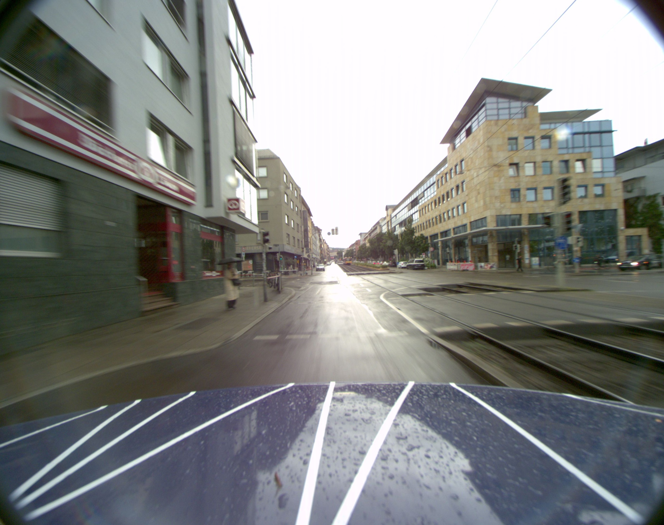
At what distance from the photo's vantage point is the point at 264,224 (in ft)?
108

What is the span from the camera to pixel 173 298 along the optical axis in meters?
8.74

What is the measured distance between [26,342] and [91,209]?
3221mm

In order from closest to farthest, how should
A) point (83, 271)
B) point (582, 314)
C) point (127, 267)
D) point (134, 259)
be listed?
point (83, 271)
point (582, 314)
point (127, 267)
point (134, 259)

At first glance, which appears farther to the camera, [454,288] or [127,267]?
[454,288]

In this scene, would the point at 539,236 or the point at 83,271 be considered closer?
the point at 83,271

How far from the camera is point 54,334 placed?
491 cm

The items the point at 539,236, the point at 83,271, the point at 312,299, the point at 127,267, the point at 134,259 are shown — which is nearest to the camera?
the point at 83,271

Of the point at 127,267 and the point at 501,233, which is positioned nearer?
the point at 127,267

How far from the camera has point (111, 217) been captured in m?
6.45

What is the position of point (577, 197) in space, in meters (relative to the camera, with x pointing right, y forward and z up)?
(31.18, 29.73, 8.68)

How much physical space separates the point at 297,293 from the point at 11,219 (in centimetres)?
1053

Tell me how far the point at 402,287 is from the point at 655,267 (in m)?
25.1

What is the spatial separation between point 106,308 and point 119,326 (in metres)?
0.66

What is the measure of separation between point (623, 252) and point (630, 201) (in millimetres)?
14575

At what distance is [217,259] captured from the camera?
520 inches

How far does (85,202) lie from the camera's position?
580cm

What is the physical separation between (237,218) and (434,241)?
43443 millimetres

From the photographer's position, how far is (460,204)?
3705 cm

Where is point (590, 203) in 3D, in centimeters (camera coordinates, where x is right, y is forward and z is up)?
(3279, 2977, 784)

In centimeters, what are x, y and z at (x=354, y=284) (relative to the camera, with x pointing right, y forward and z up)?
(163, 1768, -147)

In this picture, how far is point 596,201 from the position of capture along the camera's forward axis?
29729mm

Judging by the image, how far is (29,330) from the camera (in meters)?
4.51
